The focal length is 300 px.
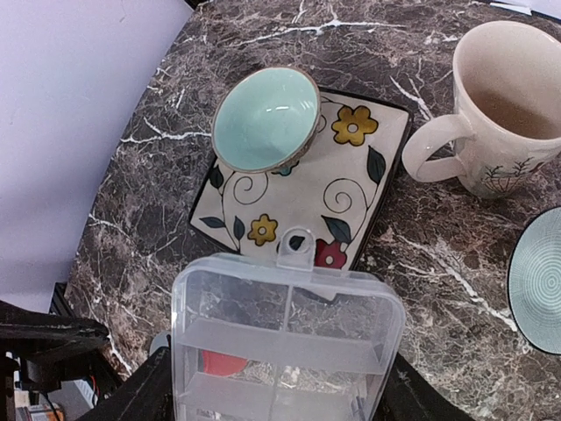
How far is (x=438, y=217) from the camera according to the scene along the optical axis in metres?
0.25

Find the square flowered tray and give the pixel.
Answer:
[302, 197]

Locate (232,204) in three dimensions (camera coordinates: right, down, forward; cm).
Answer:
(-4.6, -0.8, 34.9)

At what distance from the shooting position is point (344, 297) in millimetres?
76

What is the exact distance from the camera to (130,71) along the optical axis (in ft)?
1.75

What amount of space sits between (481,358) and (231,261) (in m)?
0.26

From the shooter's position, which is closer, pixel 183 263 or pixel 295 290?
pixel 295 290

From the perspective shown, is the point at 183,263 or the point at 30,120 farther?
the point at 30,120

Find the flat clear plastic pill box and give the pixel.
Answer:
(285, 324)

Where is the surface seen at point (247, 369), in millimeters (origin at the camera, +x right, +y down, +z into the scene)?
(-7, 46, 79)

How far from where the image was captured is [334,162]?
30.3 cm

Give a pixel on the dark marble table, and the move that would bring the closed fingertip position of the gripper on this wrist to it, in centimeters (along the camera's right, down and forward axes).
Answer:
(438, 263), offset (15.1, -0.4, 14.8)

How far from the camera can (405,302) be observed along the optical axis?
247 millimetres

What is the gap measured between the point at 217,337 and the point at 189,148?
0.38m

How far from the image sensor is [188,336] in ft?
0.26

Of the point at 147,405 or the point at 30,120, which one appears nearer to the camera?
the point at 147,405

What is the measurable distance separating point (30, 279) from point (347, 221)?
0.62 m

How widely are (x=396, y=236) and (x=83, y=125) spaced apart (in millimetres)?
569

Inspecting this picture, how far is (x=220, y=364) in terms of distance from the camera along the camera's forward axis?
0.08 metres

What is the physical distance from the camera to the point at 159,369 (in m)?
0.08
